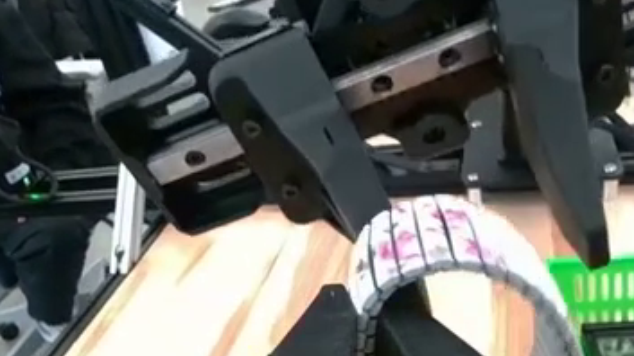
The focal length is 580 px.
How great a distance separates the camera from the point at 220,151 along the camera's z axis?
180 mm

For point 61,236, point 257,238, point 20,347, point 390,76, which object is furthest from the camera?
point 20,347

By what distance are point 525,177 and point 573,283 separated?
0.554ft

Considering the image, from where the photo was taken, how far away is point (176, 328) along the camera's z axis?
0.449 meters

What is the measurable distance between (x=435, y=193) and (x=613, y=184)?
0.476 ft

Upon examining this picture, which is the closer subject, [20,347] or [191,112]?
[191,112]

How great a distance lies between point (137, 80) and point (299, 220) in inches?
2.49

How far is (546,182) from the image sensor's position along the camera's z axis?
0.118 m

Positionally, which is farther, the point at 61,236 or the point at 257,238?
the point at 61,236

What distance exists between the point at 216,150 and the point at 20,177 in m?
0.612

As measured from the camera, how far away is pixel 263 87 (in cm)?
14.7

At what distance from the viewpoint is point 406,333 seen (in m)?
0.083

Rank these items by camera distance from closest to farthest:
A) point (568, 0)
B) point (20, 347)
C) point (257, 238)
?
point (568, 0)
point (257, 238)
point (20, 347)

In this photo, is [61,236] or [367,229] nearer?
[367,229]

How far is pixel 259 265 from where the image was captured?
499 millimetres

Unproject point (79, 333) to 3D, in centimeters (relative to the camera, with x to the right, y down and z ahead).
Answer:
(-19.4, 12.7, 46.6)

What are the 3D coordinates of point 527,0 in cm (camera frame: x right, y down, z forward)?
(4.8, -4.0, 13.6)

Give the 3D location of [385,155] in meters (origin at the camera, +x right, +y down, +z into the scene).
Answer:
(0.065, -0.021, 0.559)

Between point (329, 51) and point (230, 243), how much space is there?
396mm

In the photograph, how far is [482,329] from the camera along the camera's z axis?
0.379m

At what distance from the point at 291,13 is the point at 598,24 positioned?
0.081 m

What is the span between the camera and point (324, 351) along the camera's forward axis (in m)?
0.076

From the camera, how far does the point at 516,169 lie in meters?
0.504
